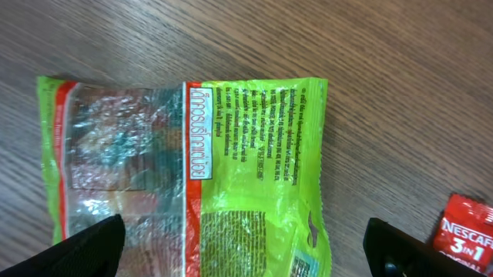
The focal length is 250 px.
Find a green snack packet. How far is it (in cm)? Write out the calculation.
Position in the image: (192, 177)
Edges: (44, 176), (318, 177)
Apparent size = √((318 − 44)² + (177 − 176)²) = 274 px
Actual size ≈ 16.6 cm
Distance = focal length × actual size ÷ apparent size = 250 × 16.6 ÷ 274 = 15.1 cm
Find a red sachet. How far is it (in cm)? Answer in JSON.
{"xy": [466, 235], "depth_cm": 15.6}
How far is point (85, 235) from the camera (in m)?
0.075
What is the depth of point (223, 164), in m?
0.139
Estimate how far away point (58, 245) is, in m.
0.068
